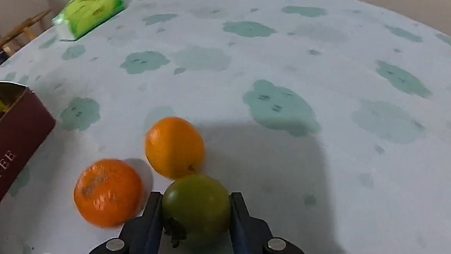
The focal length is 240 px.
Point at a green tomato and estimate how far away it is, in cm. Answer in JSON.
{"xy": [196, 203], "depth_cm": 10.2}
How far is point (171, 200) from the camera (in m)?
0.106
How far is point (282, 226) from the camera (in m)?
0.116
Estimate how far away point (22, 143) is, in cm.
18.7
